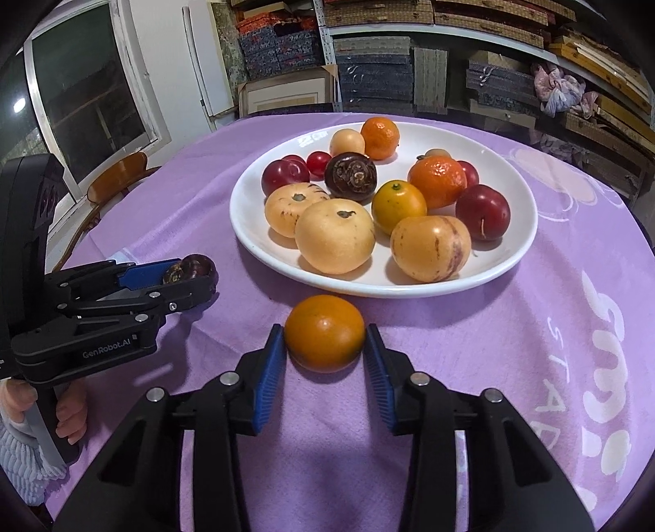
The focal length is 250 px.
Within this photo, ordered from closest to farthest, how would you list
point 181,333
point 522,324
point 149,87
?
point 522,324 → point 181,333 → point 149,87

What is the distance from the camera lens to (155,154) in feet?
3.33

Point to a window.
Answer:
[85, 94]

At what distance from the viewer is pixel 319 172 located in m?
0.23

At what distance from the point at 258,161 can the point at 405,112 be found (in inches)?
47.19

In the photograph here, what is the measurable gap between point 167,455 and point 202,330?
0.11 meters

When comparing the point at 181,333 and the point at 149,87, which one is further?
the point at 149,87

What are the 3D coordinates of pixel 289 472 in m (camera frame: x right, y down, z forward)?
(-0.016, 0.098, 0.091)

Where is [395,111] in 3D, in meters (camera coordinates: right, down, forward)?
(0.374, -0.827, 1.088)

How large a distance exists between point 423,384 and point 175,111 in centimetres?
155.9

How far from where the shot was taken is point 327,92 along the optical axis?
1057 millimetres

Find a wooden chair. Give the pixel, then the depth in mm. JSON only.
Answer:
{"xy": [114, 184], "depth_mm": 712}

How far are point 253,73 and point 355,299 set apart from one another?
1.74m

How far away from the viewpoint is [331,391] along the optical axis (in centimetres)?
11.7

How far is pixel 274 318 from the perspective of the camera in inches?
5.93

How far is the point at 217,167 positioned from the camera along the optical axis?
349mm

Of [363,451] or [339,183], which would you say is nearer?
[363,451]

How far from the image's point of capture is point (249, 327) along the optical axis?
150mm

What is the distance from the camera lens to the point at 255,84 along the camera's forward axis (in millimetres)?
1168

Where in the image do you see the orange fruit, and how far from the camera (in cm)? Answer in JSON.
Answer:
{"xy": [324, 332], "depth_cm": 10.6}
